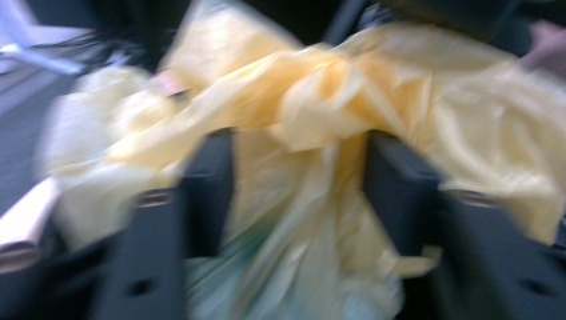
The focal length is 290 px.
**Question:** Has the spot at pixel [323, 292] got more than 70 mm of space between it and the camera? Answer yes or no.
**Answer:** yes

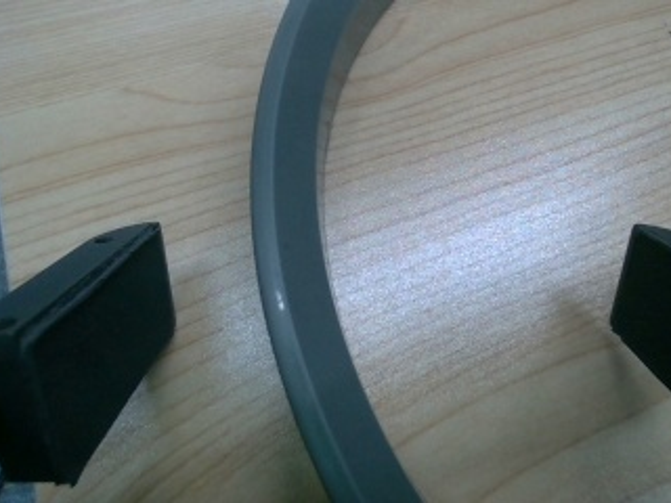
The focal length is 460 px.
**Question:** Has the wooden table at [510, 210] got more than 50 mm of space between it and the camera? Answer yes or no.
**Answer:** yes

